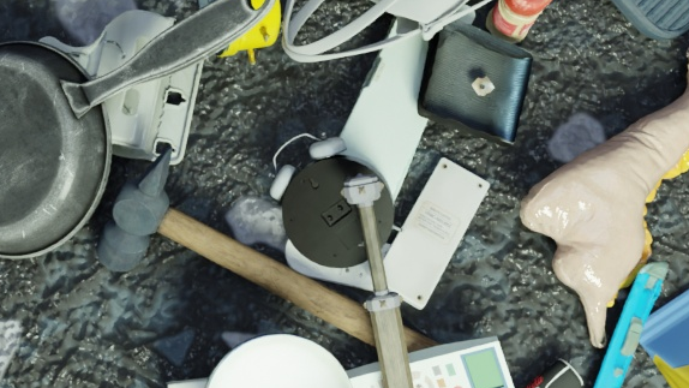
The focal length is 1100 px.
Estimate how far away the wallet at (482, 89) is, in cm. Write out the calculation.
Edges: (488, 32), (461, 129)
Physical size parallel to the image plane ≈ 8.9 cm
Size in the image = sqrt((488 - 461)^2 + (129 - 32)^2) = 101 px
Depth = focal length * physical size / size in the image = 1100 * 8.9 / 101 = 96.9 cm
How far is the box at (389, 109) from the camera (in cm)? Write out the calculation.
Edges: (418, 36), (365, 165)
Physical size parallel to the image plane ≈ 12.5 cm
Size in the image = sqrt((418 - 365)^2 + (165 - 36)^2) = 139 px
Depth = focal length * physical size / size in the image = 1100 * 12.5 / 139 = 98.9 cm
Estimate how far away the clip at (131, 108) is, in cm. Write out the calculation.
Edges: (38, 41), (181, 161)
Physical size parallel to the image plane ≈ 16.3 cm
Size in the image = sqrt((181 - 38)^2 + (161 - 41)^2) = 187 px
Depth = focal length * physical size / size in the image = 1100 * 16.3 / 187 = 95.9 cm
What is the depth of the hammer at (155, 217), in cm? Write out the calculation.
Edges: (150, 166), (370, 343)
Physical size parallel to the image plane ≈ 23.9 cm
Size in the image = sqrt((370 - 150)^2 + (343 - 166)^2) = 282 px
Depth = focal length * physical size / size in the image = 1100 * 23.9 / 282 = 93.2 cm
